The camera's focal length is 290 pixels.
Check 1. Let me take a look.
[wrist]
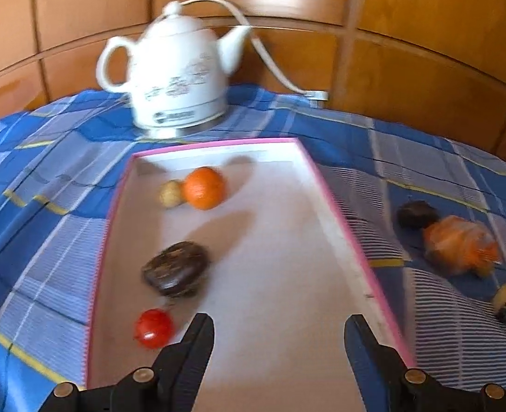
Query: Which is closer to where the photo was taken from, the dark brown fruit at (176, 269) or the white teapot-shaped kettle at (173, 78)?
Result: the dark brown fruit
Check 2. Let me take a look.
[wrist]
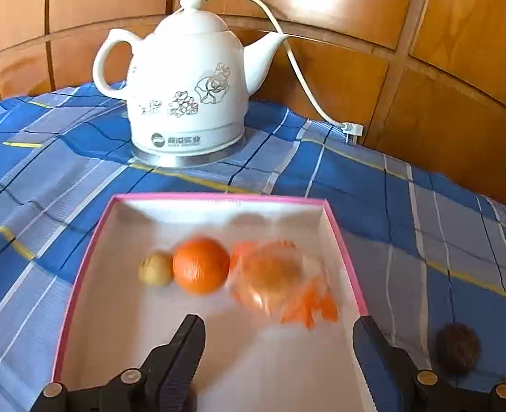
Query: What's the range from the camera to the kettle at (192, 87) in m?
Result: 0.269 metres
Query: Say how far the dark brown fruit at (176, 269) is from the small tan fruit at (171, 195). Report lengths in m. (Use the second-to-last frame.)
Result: 0.097 metres
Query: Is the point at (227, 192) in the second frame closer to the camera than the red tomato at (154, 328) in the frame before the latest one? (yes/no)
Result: no
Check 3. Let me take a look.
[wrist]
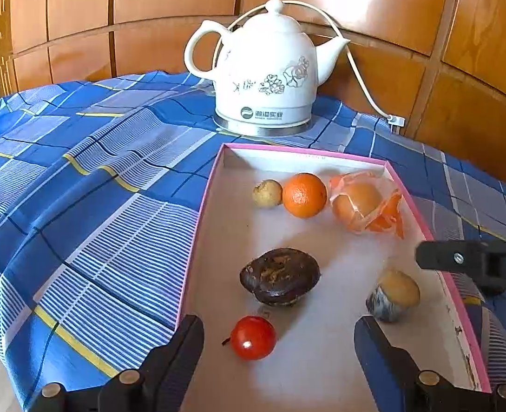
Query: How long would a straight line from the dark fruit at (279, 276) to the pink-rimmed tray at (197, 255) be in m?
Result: 0.061 metres
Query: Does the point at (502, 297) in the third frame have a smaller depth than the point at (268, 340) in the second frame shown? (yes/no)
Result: no
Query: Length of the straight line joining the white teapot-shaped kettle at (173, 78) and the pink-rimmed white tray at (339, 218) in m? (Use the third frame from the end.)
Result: 0.279 metres
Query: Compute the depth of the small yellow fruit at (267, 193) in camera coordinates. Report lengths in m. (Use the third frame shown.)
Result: 0.247 metres
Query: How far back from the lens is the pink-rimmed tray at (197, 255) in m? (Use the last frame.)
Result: 0.192 metres
